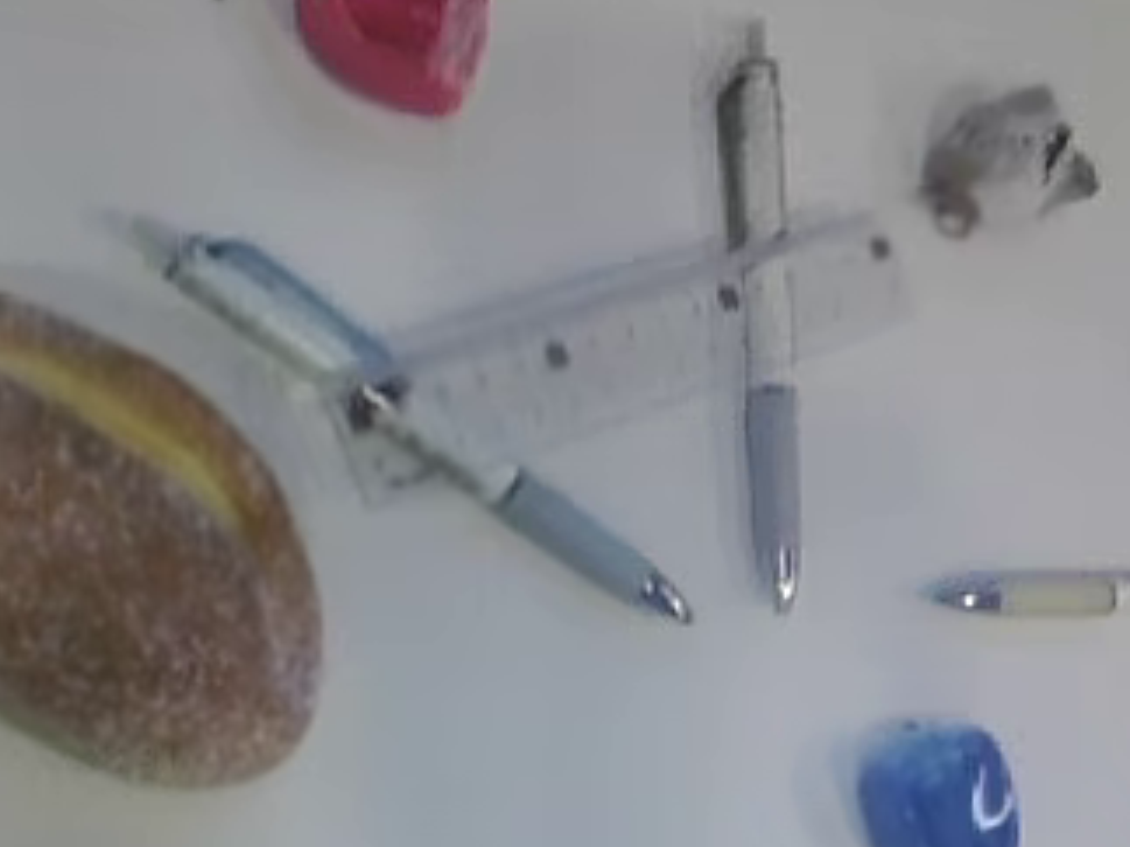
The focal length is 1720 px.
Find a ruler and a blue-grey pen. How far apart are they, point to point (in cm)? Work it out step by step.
Ruler: pixel (571, 358), depth ≈ 38.5 cm
Blue-grey pen: pixel (229, 278), depth ≈ 35.3 cm
Difference in the image plane ≈ 7.0 cm
Depth difference = 38.5 − 35.3 = 3.2 cm
Straight-line distance = √(difference in the image plane² + depth difference²) = √(7.0² + 3.2²) = 7.7 cm
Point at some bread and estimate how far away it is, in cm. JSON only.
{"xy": [12, 481], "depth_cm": 27.3}
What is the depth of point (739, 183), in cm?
42.1
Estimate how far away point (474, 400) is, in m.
0.37
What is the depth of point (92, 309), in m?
0.34
